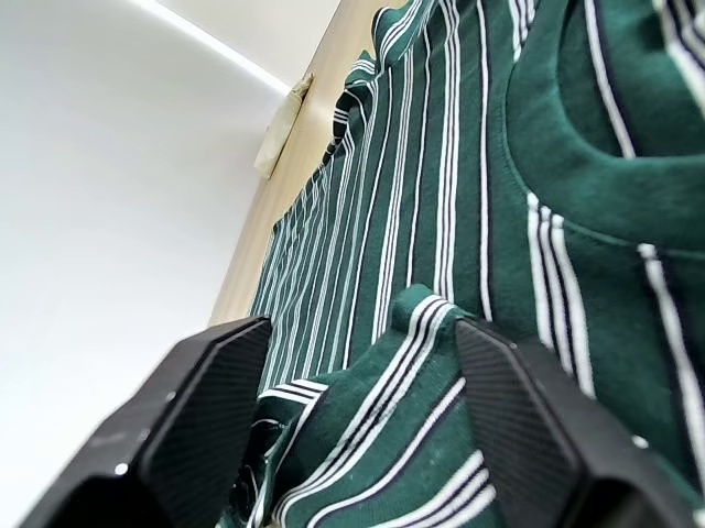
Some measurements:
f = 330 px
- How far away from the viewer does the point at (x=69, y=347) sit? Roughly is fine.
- I'd estimate 539 mm.
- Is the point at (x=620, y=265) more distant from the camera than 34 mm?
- yes
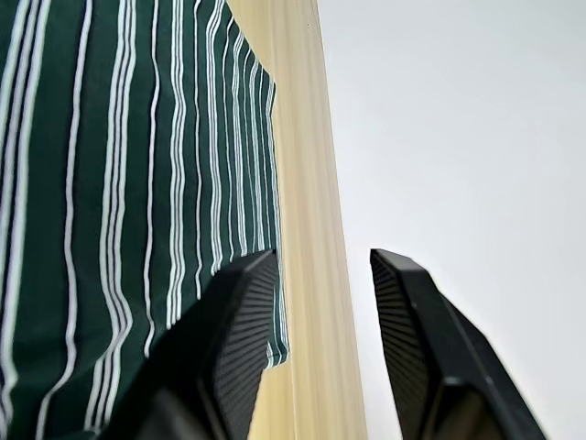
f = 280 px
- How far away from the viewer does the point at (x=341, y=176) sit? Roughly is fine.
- I'd estimate 600 mm.
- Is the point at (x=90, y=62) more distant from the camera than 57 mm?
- yes
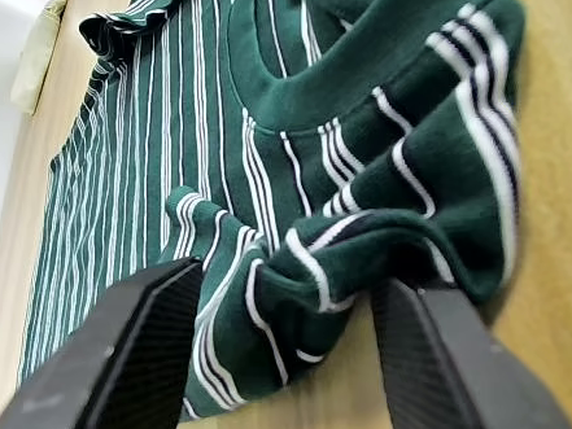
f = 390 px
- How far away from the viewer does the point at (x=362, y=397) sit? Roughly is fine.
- I'd estimate 109 mm.
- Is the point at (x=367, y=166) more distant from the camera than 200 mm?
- no
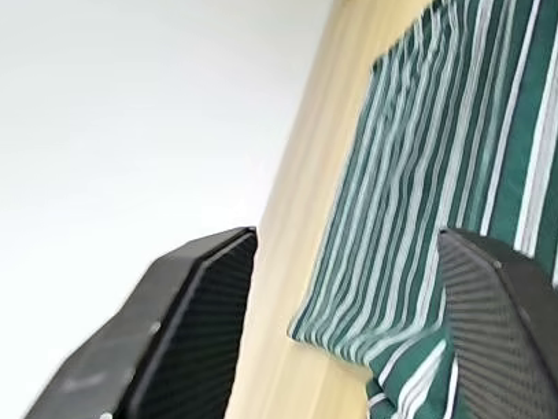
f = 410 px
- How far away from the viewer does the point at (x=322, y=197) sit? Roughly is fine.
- I'd estimate 515 mm.
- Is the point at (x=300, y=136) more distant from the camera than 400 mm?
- yes
